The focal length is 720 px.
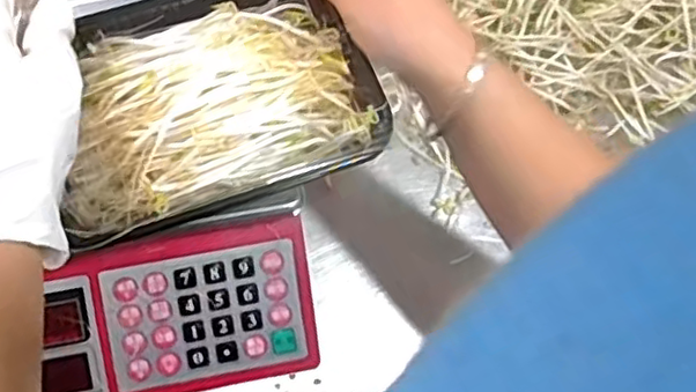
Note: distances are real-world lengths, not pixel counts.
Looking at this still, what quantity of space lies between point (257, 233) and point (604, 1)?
37.2 centimetres

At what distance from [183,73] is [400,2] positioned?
0.374ft

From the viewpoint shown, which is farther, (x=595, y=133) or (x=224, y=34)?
(x=595, y=133)

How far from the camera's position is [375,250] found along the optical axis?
0.542 metres

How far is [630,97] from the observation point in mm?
602

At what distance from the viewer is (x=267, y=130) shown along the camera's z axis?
361 millimetres

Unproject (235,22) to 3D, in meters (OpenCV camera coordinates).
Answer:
(-0.060, -0.091, 0.365)

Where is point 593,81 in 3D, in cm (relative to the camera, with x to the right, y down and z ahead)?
(19.1, -9.3, 59.8)

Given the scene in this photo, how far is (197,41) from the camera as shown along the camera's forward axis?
35.4cm

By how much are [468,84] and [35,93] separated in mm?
203

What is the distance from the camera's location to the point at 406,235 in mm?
544

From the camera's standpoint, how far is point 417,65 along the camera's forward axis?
361 mm

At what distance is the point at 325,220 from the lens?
1.768 ft

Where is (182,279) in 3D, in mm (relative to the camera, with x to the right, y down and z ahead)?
(-102, 50, 433)

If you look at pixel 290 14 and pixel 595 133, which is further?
pixel 595 133

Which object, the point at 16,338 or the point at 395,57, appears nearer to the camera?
the point at 16,338

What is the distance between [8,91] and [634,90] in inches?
19.17

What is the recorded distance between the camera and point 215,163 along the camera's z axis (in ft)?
1.159

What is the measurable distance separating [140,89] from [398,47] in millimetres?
131

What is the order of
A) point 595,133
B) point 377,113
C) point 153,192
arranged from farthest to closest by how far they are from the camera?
1. point 595,133
2. point 377,113
3. point 153,192

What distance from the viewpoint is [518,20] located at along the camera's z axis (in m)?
0.595

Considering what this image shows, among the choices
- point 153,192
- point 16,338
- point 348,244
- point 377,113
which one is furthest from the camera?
point 348,244

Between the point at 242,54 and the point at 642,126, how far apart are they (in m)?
0.372
